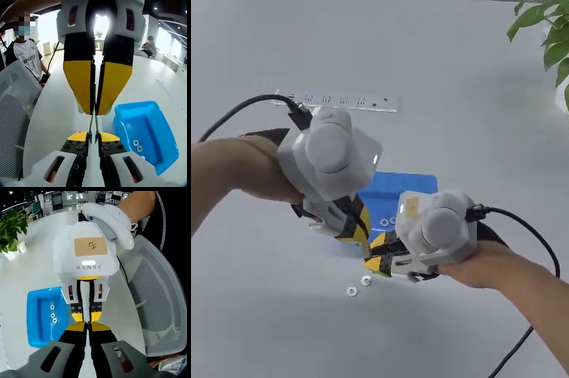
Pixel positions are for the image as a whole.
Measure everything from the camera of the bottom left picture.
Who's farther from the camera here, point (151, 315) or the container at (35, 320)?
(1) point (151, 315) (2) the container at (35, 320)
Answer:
(1)
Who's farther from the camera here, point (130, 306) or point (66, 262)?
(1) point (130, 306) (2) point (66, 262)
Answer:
(1)
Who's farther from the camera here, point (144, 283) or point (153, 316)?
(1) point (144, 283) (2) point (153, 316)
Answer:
(1)
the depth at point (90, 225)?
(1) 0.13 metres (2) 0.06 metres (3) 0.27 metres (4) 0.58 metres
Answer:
(2)
